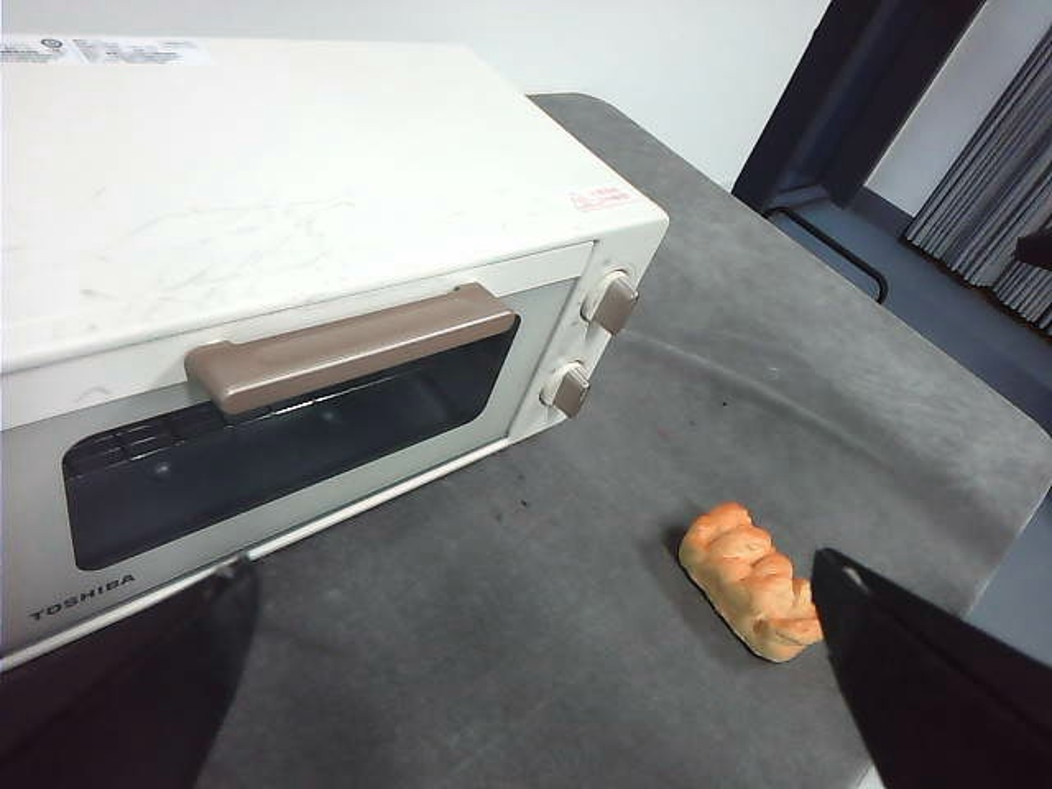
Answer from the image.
(1) Suppose the image were accidentally flipped left-to-right. On which side of centre would the handle then be, left or right?
Solution: Right.
(2) Suppose a toy car drives from the handle straight to the photo's right side. Does it have to cross the middle of the photo?
Solution: Yes.
